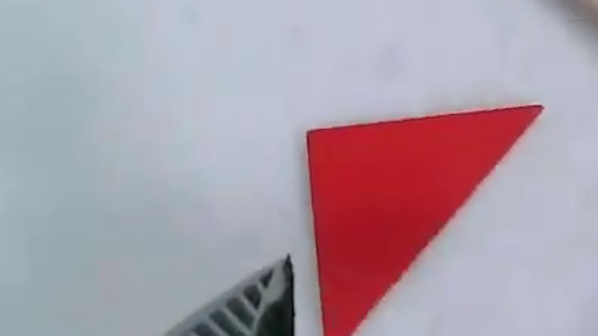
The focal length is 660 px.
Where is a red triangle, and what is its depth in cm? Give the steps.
Position in the image: (391, 200)
Edge pixels: (315, 129), (438, 233)
Size in pixels = √((438 − 315)² + (233 − 129)²) = 161 px
Actual size ≈ 4.7 cm
Depth = focal length × actual size ÷ size in pixels = 660 × 4.7 ÷ 161 = 19.3 cm
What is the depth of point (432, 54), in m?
0.187
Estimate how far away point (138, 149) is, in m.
0.214
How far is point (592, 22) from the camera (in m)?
0.175
